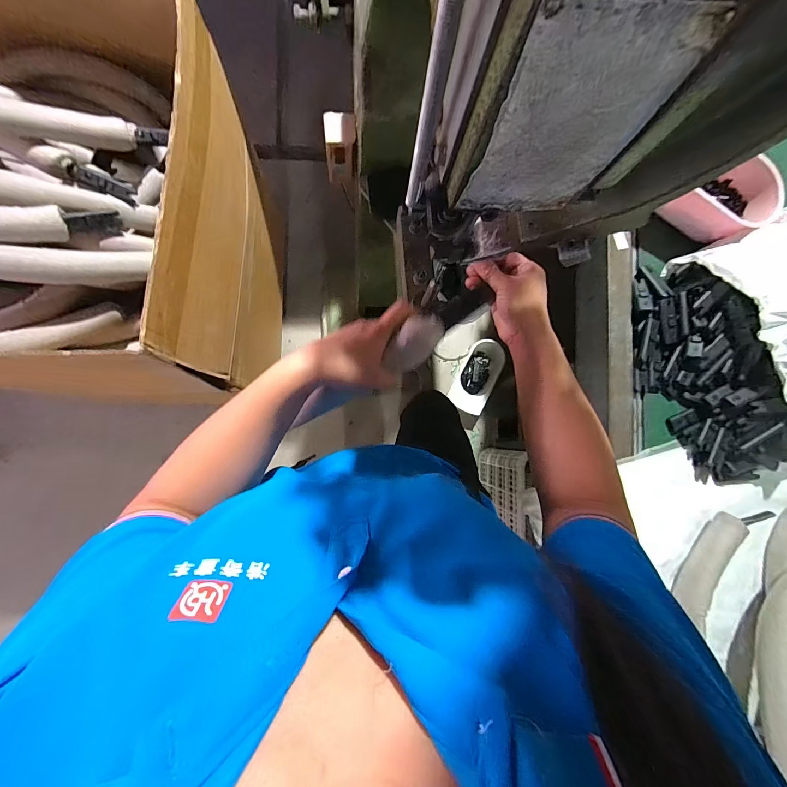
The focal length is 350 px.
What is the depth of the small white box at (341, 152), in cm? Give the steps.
Endpoints: (338, 111), (344, 183)
True size ≈ 12.7 cm
Size in pixels = sqrt((344 - 338)^2 + (183 - 111)^2) = 72 px
Distance = focal length * true size / size in pixels = 350 * 12.7 / 72 = 61.7 cm
